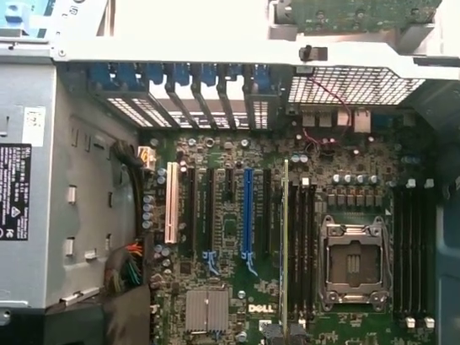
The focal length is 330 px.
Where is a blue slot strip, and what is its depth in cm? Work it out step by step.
Location: (248, 175)
Endpoints: (245, 169), (249, 271)
Span in the image = √((249 − 245)² + (271 − 169)²) = 102 px
Physical span ≈ 10.8 cm
Distance from the camera = focal length × physical span ÷ span in the image = 330 × 10.8 ÷ 102 = 34.9 cm
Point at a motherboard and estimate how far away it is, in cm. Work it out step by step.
Location: (360, 238)
Endpoints: (154, 250), (433, 247)
Span in the image = √((433 − 154)² + (250 − 247)²) = 279 px
Physical span ≈ 30.3 cm
Distance from the camera = focal length × physical span ÷ span in the image = 330 × 30.3 ÷ 279 = 35.8 cm
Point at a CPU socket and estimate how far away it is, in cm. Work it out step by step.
Location: (352, 263)
Endpoints: (353, 302), (354, 224)
Span in the image = √((354 − 353)² + (302 − 224)²) = 78 px
Physical span ≈ 8.4 cm
Distance from the camera = focal length × physical span ÷ span in the image = 330 × 8.4 ÷ 78 = 35.5 cm
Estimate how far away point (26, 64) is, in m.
0.221
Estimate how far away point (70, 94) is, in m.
0.238
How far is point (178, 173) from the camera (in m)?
0.363
